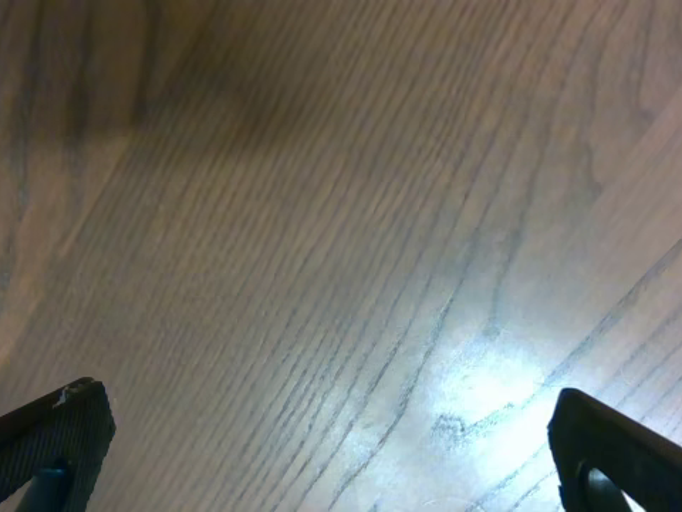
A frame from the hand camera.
What's the distance from my viewpoint to point (x=95, y=68)? A rough figure will do.
18 cm
What's the distance from my viewpoint to point (x=195, y=147)? A rough figure will do.
19 cm
What's the distance from my viewpoint to point (x=577, y=78)? A rough figure will do.
20 cm
What's the distance from my viewpoint to point (x=240, y=251)? A rough figure will do.
20 cm
What's the distance from my viewpoint to point (x=412, y=50)? A rough figure will do.
19 cm
